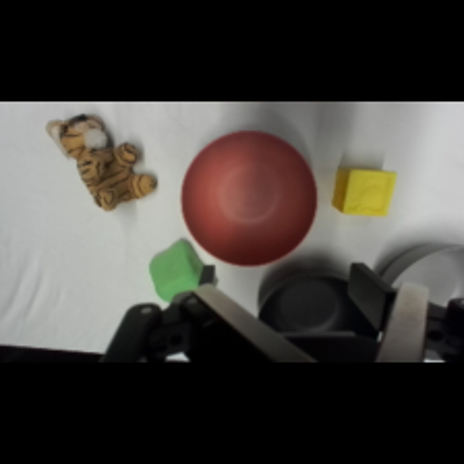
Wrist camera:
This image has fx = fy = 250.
- Seen from the camera, does reaching the tiger from its left put the hand between the cube @ column 365, row 191 and the tiger?
- No.
- With x set to the tiger's center column, would img[:, :x] contain the cube @ column 365, row 191's center?
- No.
